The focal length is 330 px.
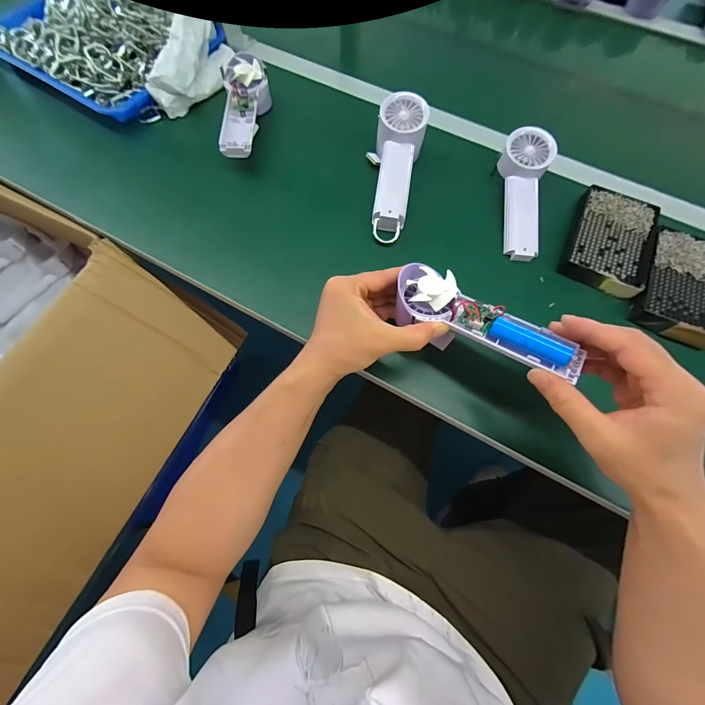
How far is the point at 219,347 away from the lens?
1.589 ft

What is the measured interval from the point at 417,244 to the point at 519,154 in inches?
6.65

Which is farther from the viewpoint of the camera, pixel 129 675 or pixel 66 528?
pixel 66 528

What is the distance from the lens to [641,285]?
0.38 metres

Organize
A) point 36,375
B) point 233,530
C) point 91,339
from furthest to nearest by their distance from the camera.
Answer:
1. point 91,339
2. point 36,375
3. point 233,530

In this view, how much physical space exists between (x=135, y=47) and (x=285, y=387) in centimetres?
59.7

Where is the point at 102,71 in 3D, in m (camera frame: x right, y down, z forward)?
(-0.372, -0.418, 0.484)

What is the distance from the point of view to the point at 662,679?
256 millimetres

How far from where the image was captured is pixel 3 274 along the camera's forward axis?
577 mm

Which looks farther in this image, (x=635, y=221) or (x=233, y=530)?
(x=635, y=221)

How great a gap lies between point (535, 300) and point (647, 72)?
78.6 cm

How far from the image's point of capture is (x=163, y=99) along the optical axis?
47.3 cm

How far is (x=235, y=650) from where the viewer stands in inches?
11.56

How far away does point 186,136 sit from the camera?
1.594 feet

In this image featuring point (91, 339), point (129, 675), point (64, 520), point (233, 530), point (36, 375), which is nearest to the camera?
point (129, 675)

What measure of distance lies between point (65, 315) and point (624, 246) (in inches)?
27.02

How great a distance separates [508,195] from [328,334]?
32.2 cm

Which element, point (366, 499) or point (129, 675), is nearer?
point (129, 675)

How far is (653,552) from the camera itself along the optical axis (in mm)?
250

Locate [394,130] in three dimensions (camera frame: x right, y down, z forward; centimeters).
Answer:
(5.3, -28.4, 41.7)

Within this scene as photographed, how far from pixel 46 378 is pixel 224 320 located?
21.0cm

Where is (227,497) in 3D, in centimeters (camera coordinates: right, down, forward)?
(-12.0, 13.8, 31.1)

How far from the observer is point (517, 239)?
1.335 feet
